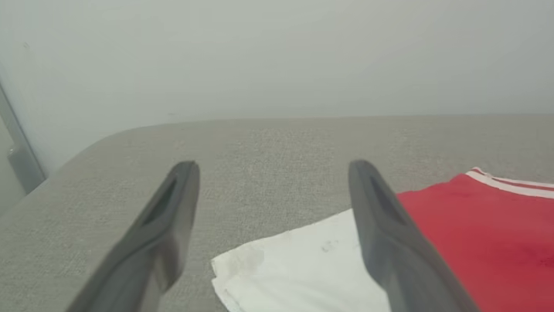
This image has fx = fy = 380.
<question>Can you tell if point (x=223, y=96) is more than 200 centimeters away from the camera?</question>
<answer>Nope.</answer>
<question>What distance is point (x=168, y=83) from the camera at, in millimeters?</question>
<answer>Depth: 671 millimeters.</answer>
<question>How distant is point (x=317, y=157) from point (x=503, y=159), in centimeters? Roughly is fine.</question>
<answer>~17 centimeters</answer>
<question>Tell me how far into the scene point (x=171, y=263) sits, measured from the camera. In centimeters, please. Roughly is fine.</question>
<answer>Roughly 8 centimeters.</answer>
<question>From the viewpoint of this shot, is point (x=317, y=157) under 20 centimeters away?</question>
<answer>Nope.</answer>
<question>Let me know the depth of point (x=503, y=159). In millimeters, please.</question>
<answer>Its depth is about 332 millimeters.</answer>
